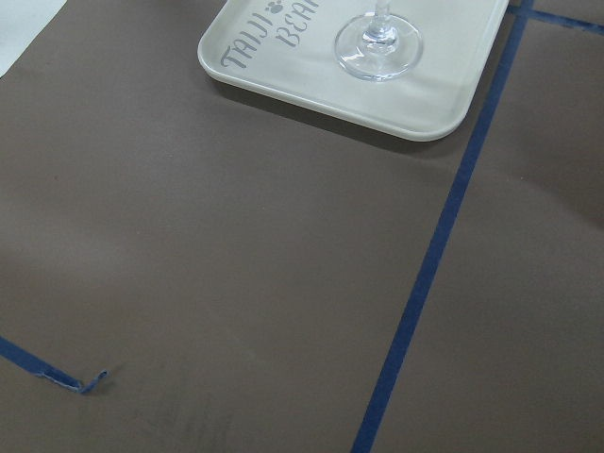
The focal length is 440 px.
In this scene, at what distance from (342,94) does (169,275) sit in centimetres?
19.0

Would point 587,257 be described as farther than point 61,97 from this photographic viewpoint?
No

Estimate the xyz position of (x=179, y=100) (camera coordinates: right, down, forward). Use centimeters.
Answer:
(-10.1, -10.6, 36.3)

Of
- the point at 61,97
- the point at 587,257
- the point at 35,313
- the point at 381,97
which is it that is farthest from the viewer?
the point at 61,97

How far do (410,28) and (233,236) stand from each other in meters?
0.226

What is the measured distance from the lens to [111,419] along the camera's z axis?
0.267m

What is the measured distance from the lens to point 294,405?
26.0 centimetres

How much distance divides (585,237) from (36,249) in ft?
1.243

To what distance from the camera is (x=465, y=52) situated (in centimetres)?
34.8

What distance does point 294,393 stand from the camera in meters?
0.263

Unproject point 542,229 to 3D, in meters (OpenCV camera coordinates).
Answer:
(0.157, 0.000, 0.288)

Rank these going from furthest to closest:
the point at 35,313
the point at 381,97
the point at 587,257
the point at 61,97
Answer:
the point at 61,97, the point at 381,97, the point at 35,313, the point at 587,257

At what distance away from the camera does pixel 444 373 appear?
259 mm

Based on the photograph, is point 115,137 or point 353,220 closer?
point 353,220

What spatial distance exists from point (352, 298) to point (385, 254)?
0.123ft

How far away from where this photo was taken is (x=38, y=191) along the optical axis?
1.118 feet

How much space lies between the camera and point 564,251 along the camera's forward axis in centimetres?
28.1

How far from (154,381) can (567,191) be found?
0.978ft

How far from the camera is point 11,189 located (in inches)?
13.52

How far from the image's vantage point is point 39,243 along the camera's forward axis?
1.055ft

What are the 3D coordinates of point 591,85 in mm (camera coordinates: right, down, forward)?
(216, -107, 326)

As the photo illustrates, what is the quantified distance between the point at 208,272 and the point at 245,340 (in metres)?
0.054
